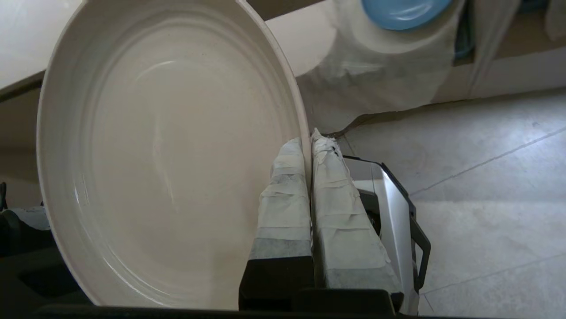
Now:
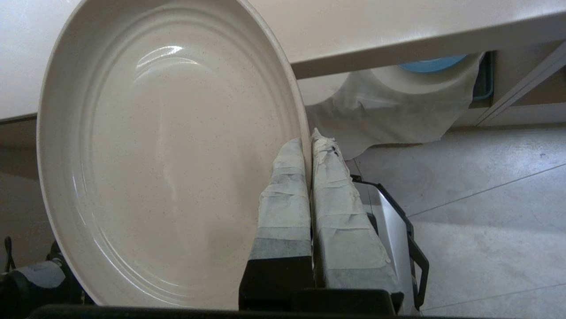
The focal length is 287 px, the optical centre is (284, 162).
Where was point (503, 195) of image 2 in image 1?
[499, 167]
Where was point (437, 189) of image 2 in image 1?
[433, 167]
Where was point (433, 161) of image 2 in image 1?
[426, 139]
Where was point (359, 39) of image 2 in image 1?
out of view
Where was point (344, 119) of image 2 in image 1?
[332, 89]
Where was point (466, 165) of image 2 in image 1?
[460, 140]
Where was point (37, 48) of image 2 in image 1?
[23, 16]
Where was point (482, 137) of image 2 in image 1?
[474, 110]
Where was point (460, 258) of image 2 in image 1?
[460, 235]
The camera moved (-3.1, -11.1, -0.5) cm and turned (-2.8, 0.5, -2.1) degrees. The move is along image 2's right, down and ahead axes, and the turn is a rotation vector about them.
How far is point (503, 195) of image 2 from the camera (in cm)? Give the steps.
Same point in image 1: (499, 167)
Lens distortion: small
Corrected for the turn = (499, 167) rotated by (2.8, -0.5, 2.1) degrees = (495, 161)
Parallax in y = 161 - 195 = -34 px
Pixels from centre = 161 - 162 = -1 px
Depth = (focal length * move down - pixels from centre * move ahead) / parallax = (287 * (-11.1) - (-1) * (-0.5)) / (-34) = (-3185.7 - 0.5) / (-34) = -3186.2 / (-34) = 93.7 cm
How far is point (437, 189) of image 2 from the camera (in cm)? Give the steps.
Same point in image 1: (433, 167)
Lens distortion: small
Corrected for the turn = (433, 167) rotated by (2.8, -0.5, 2.1) degrees = (430, 158)
Parallax in y = 158 - 189 = -31 px
Pixels from centre = 158 - 162 = -4 px
Depth = (focal length * move down - pixels from centre * move ahead) / parallax = (287 * (-11.1) - (-4) * (-0.5)) / (-31) = (-3185.7 - 2) / (-31) = -3187.7 / (-31) = 102.8 cm
